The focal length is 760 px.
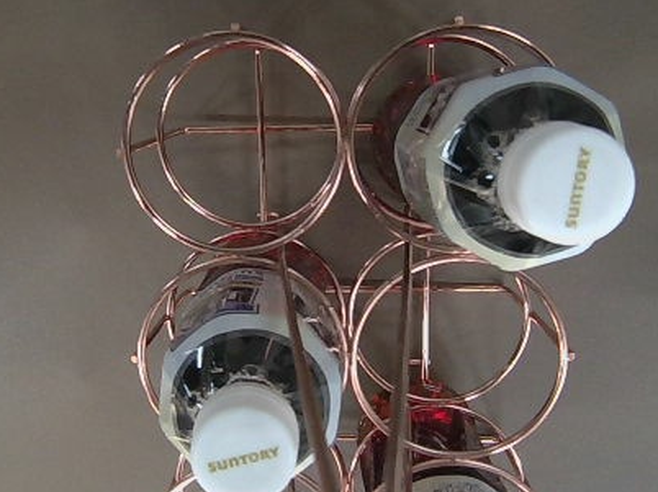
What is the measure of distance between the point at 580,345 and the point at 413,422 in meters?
0.11

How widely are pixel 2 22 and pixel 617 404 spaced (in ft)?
1.30

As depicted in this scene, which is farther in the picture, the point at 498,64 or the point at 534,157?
the point at 498,64

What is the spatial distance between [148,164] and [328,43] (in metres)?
0.12

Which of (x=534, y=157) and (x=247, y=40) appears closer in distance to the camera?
(x=534, y=157)

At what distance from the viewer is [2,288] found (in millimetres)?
440

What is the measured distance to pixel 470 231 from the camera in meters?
0.23

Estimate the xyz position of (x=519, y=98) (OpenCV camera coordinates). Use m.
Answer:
(0.055, -0.043, 0.225)

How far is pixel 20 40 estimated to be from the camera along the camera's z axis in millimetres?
410

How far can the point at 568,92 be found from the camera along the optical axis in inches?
8.87

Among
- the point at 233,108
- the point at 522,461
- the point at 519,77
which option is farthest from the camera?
the point at 522,461

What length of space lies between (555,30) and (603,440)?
22.3 centimetres

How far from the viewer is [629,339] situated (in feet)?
1.36

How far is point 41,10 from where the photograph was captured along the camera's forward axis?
1.331 feet

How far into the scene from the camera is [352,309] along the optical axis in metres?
0.42

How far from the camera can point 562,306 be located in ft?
1.36

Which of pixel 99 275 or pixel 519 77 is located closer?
pixel 519 77

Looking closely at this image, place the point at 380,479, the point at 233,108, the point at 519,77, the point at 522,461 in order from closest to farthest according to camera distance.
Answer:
the point at 519,77, the point at 380,479, the point at 233,108, the point at 522,461

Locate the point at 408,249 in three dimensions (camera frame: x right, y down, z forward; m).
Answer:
(0.041, 0.002, 0.398)

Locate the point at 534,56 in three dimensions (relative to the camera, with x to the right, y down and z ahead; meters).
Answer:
(0.103, -0.095, 0.388)

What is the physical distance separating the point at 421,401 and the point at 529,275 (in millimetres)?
89

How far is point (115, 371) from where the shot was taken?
445 mm
